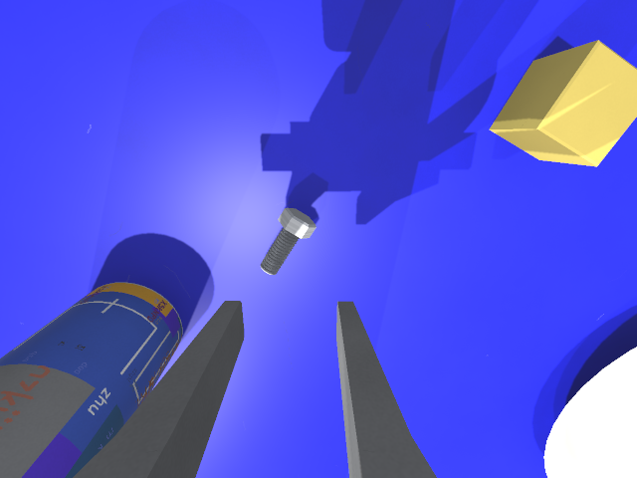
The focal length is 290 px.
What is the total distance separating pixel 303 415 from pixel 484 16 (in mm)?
287

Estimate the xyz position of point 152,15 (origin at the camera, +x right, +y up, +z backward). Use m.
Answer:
(-0.080, 0.107, -0.137)

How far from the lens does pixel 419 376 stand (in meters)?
0.223

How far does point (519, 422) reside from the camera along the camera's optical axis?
24.6 cm

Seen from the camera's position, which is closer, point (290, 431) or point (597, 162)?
point (597, 162)

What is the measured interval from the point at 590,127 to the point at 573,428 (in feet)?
0.841

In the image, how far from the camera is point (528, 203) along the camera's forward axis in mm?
177

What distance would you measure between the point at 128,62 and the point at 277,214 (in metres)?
0.106

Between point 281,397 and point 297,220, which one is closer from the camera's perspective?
point 297,220

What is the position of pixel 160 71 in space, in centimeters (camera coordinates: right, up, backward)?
(-8.0, 8.5, -14.6)

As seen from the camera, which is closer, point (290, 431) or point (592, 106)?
point (592, 106)

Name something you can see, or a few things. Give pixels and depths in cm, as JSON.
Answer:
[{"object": "cube", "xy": [571, 106], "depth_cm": 12.3}, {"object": "bolt", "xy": [287, 238], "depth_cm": 16.4}, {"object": "can", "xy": [82, 378], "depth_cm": 12.1}]

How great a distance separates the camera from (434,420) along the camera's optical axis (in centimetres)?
24.1

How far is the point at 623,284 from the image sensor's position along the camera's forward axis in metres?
0.201

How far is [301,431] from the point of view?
0.239 meters

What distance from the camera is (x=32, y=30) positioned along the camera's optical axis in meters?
0.138

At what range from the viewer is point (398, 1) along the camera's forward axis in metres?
0.139

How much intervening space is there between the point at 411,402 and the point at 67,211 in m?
0.277
